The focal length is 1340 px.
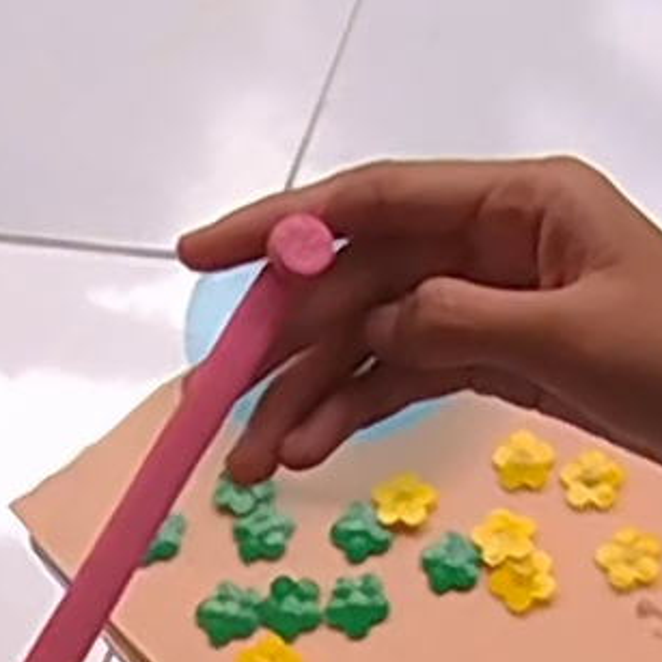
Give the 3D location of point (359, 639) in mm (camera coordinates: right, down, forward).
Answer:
(11, 112, 505)

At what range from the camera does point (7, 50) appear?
1130mm

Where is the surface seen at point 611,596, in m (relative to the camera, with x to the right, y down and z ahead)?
(0.103, 0.097, 0.493)

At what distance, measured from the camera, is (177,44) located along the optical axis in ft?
3.616

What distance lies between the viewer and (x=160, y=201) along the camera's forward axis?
3.284 feet

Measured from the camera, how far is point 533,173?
11.16 inches

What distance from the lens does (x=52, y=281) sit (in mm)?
920

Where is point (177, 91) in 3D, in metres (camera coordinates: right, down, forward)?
(-0.121, -0.190, 1.071)

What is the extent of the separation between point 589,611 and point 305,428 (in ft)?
0.763

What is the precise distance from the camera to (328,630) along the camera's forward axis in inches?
20.00

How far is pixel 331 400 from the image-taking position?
30.1cm

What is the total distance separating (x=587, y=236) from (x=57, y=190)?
800mm

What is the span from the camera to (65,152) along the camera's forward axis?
3.449ft

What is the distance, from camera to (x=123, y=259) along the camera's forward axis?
91.0 cm

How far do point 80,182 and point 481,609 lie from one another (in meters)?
0.621
